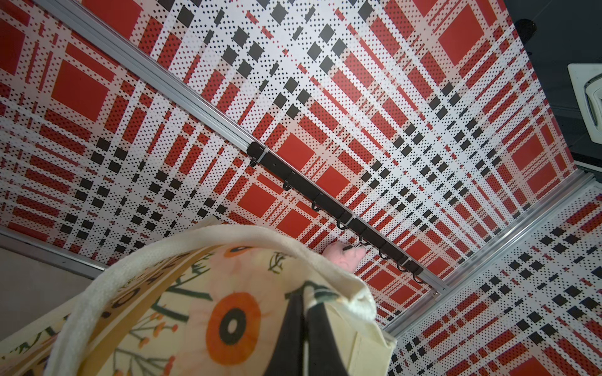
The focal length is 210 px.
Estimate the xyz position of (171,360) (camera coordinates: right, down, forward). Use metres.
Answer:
(-0.064, 0.079, 0.102)

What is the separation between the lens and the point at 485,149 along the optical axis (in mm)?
526

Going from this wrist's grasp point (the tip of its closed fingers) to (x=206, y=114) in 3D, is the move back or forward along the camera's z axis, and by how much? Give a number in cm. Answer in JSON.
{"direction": "forward", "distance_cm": 28.4}

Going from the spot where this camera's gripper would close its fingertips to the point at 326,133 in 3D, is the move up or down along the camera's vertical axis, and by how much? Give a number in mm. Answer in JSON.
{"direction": "up", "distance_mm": 155}

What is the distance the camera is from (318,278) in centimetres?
10.4

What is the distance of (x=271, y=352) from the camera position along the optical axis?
0.091 m

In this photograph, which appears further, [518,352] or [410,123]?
[518,352]

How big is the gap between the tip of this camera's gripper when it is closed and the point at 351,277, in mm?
29

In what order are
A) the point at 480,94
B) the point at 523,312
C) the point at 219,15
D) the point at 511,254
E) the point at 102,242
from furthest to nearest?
the point at 511,254
the point at 523,312
the point at 102,242
the point at 480,94
the point at 219,15

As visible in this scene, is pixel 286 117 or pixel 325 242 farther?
pixel 325 242

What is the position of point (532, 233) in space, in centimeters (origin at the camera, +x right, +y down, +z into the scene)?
(68.7, 13.6, 63.5)

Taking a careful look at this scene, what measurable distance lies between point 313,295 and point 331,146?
0.403 meters

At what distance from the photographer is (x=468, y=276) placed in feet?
2.253

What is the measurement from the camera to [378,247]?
56.8cm

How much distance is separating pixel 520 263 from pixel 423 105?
561mm

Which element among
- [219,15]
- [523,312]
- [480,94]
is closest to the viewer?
[219,15]

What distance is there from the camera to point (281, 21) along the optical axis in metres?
0.360

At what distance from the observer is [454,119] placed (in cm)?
48.1

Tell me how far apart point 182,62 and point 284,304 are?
0.419 m

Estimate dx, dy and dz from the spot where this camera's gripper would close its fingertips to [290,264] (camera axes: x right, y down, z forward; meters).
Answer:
(-0.007, -0.011, 0.019)

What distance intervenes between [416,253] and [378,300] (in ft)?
0.695

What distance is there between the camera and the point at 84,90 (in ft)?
1.202

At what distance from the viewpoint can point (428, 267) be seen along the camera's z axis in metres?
0.687

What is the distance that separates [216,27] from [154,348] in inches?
16.23

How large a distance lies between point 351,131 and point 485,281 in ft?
2.112

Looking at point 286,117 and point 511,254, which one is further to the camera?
point 511,254

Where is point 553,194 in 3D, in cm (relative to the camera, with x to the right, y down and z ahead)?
(73.5, 2.3, 62.1)
